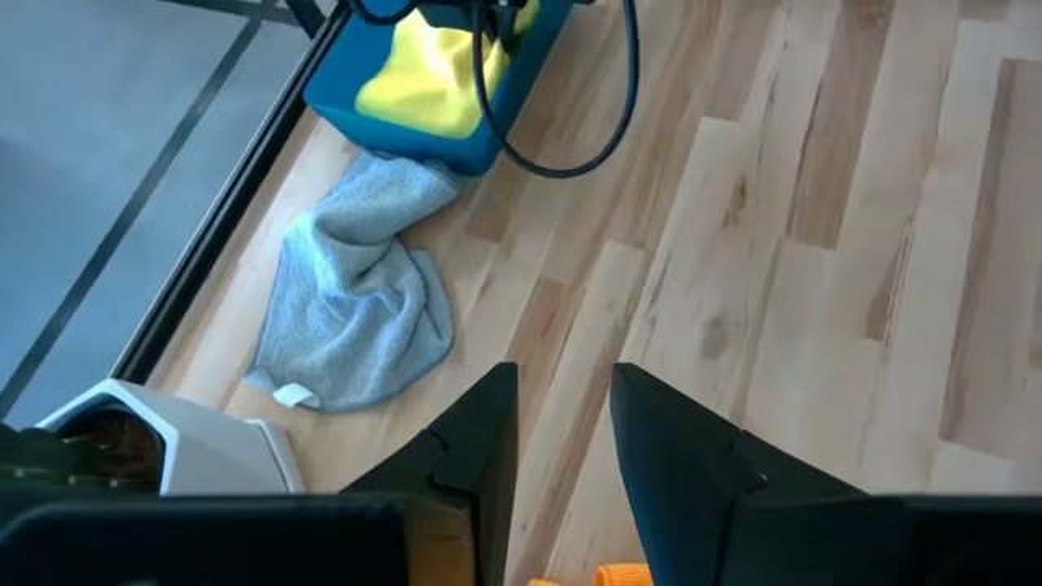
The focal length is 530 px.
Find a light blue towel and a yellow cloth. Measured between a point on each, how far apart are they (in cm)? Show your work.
Light blue towel: pixel (355, 334), depth ≈ 44.9 cm
Yellow cloth: pixel (417, 96), depth ≈ 47.4 cm
Gap in the image plane ≈ 21.8 cm
Depth gap = 47.4 - 44.9 = 2.5 cm
Straight-line distance = sqrt(gap in the image plane^2 + depth gap^2) = sqrt(21.8^2 + 2.5^2) = 21.9 cm
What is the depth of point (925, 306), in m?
0.383
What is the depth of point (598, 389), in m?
0.409
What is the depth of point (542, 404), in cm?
41.3
